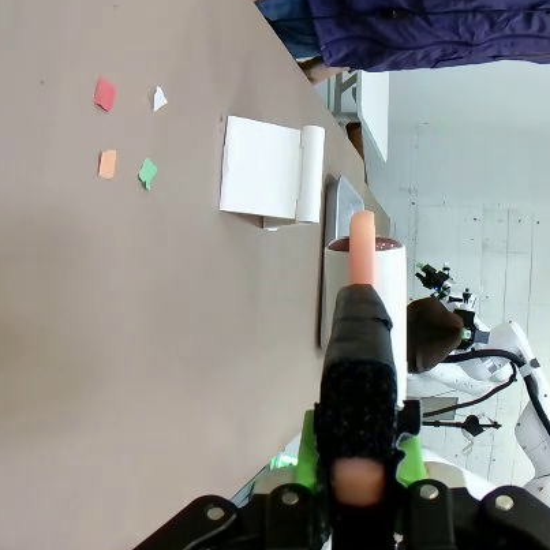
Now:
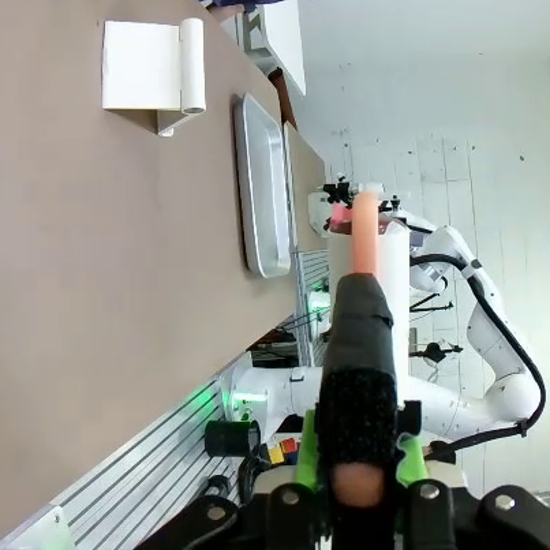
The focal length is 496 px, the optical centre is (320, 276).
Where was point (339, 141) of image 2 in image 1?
[406, 198]
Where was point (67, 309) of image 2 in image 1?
[170, 412]
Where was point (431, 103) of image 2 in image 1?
[502, 172]
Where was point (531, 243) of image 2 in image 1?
out of view
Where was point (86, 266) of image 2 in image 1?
[190, 369]
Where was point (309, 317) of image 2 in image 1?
hidden
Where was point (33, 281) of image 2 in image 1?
[145, 391]
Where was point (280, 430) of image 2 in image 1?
hidden
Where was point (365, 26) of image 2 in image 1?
[446, 88]
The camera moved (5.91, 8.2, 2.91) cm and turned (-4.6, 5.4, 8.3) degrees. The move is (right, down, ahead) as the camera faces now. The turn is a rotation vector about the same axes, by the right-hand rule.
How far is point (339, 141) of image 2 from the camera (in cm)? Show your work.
Same point in image 1: (406, 198)
Lens distortion: small
Corrected for the turn = (406, 198) rotated by (4.6, -5.4, -8.3) degrees = (345, 149)
Shift in y = 149 − 141 = 8 px, too small to triangulate
Estimated depth ≈ 408.3 cm
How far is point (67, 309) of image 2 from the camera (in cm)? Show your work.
Same point in image 1: (170, 412)
Lens distortion: too large to triangulate
Estimated depth ≈ 38.6 cm
